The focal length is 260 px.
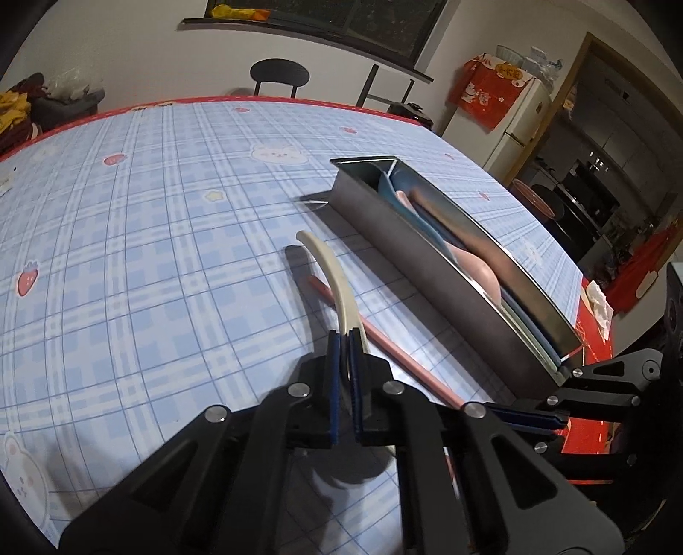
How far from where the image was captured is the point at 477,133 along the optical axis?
1483 mm

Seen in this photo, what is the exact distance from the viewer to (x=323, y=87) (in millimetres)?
1130

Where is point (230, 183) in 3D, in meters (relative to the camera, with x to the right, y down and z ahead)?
(-0.096, -0.079, 0.204)

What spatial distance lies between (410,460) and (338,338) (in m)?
0.067

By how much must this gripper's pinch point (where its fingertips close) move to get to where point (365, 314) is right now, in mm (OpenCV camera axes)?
(15, -10, 32)

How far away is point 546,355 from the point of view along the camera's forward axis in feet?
0.605

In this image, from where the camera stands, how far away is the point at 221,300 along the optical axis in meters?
0.135

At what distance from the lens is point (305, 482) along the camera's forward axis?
89 millimetres

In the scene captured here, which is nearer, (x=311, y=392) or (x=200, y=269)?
(x=311, y=392)

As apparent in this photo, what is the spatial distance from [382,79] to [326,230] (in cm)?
155.3

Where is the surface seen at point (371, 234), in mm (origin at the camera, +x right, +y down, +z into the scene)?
(24, -32, 205)

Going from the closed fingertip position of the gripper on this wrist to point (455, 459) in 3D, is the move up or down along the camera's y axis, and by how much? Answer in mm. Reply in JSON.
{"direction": "down", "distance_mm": 22}

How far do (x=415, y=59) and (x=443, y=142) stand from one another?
133.8cm

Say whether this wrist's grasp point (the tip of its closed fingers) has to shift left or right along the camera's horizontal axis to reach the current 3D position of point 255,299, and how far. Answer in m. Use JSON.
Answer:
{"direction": "left", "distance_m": 0.048}

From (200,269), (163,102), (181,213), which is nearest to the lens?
(200,269)

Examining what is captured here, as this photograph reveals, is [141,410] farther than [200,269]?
No

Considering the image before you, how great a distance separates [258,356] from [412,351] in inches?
3.62

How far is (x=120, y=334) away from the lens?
0.098m

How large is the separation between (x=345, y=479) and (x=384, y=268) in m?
0.145

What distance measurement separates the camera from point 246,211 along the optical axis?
7.38 inches

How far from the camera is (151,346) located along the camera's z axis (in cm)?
10.3

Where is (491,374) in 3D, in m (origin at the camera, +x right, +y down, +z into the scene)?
(0.112, 0.075, 0.163)

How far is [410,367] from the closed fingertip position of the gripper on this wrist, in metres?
0.048

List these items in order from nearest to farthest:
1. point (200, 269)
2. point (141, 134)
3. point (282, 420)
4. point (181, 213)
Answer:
point (282, 420) < point (200, 269) < point (181, 213) < point (141, 134)

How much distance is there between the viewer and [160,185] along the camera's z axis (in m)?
0.175

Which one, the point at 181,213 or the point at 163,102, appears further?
the point at 163,102

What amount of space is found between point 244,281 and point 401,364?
0.345 feet
